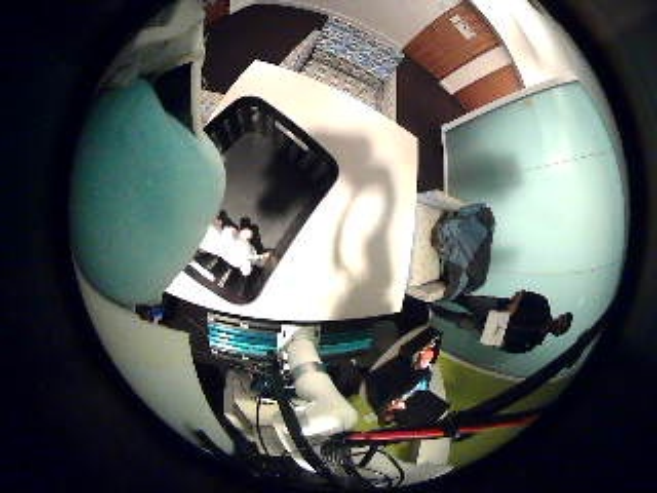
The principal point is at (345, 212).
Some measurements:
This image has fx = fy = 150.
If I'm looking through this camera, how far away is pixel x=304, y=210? Pixel x=304, y=210 sits about 385 mm away.
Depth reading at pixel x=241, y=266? Close to 270 mm.
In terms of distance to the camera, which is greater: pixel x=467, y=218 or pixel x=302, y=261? Pixel x=467, y=218 is deeper.
